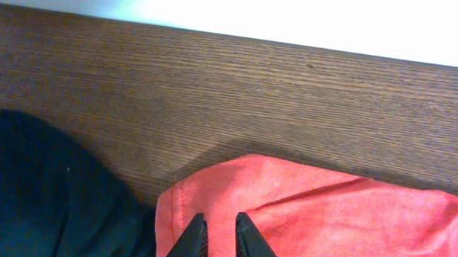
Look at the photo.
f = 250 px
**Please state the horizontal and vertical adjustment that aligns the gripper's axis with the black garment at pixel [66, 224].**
Go 8.2 cm left and 2.6 cm down.

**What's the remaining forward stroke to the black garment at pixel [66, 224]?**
It's 2.5 cm.

